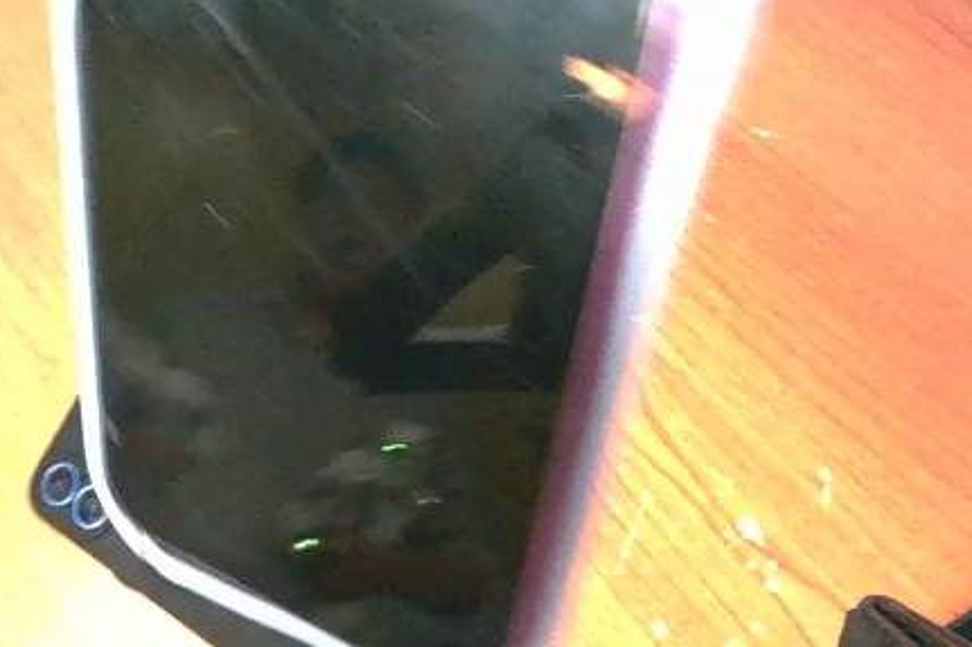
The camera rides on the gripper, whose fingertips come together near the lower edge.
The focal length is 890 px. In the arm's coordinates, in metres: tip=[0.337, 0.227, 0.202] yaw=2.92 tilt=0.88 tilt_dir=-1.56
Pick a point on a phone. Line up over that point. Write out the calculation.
Phone: pixel (395, 52)
Going straight down, the gripper lands at: (453, 624)
Offset right in the image ≈ 0.008 m (measured in the arm's xy plane; from this camera angle, the point appears left of the landing spot)
Offset up in the image ≈ 0.052 m
Image right, in the arm's axes = (cos(yaw), sin(yaw)) = (cos(2.92), sin(2.92)) = (-0.976, 0.220)
Image up, in the arm's axes = (-sin(yaw), cos(yaw)) = (-0.220, -0.976)
Move = offset right · image right + offset up · image up = 0.008 · (-0.976, 0.220) + 0.052 · (-0.220, -0.976) = (-0.019, -0.049) m
Target = tip + move = (0.337, 0.227) + (-0.019, -0.049) = (0.318, 0.178) m
Length of the move = √((-0.019)² + (-0.049)²) = 0.053 m
Lined up already (within 0.02 m)? 0.053 ≥ 0.02, so no
